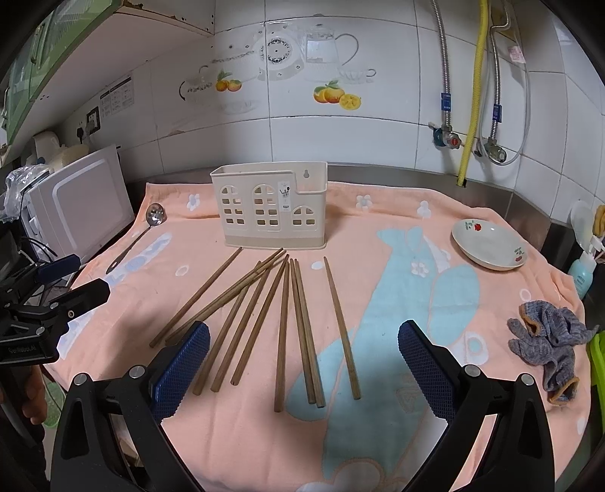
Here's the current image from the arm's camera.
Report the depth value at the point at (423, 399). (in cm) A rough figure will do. 18
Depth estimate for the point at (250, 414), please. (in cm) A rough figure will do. 18
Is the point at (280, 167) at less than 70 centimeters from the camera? Yes.
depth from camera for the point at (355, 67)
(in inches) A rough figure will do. 14
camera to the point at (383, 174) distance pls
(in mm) 462
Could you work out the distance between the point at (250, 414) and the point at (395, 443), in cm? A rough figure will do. 14
